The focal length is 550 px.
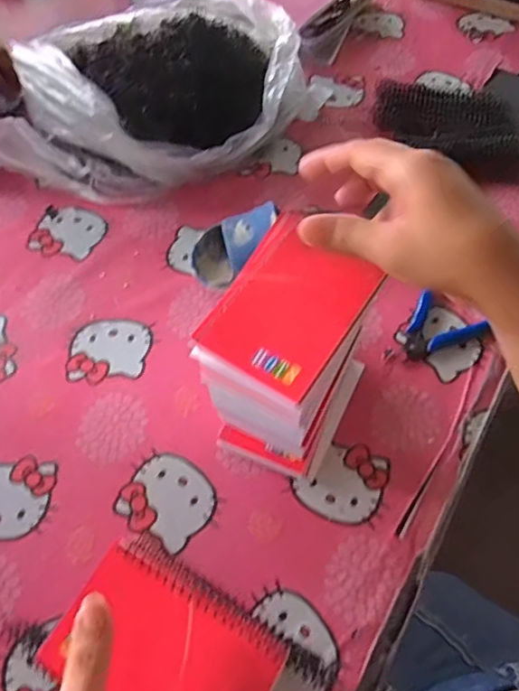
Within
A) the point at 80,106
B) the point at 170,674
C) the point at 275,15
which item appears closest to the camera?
the point at 170,674

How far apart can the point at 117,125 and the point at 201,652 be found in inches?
20.60

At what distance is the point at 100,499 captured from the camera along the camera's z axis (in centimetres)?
47.8

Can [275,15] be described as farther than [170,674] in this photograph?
Yes

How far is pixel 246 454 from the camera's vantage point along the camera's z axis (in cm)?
48.8

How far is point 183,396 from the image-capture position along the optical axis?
53.0cm

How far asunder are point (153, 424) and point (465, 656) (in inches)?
13.74

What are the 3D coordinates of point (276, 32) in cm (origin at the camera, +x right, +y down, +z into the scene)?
(2.0, -38.6, 68.5)

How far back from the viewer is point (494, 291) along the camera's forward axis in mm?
268

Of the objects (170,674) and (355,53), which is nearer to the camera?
(170,674)

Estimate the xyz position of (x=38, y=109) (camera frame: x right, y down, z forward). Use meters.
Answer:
(-0.256, -0.273, 0.641)

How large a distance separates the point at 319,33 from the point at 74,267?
475mm

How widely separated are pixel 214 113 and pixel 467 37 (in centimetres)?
44.3

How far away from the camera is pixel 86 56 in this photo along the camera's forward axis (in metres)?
0.706

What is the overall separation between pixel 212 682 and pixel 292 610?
0.403ft

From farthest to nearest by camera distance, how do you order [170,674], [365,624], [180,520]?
[180,520]
[365,624]
[170,674]

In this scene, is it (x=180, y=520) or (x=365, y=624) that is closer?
(x=365, y=624)

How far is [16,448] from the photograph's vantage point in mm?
501

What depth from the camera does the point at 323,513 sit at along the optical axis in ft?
1.548

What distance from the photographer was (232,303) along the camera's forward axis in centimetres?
36.4

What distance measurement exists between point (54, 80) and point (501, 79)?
1.912 feet

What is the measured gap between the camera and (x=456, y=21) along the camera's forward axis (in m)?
0.838

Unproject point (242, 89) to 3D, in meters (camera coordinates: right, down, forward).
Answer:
(-0.020, -0.299, 0.648)
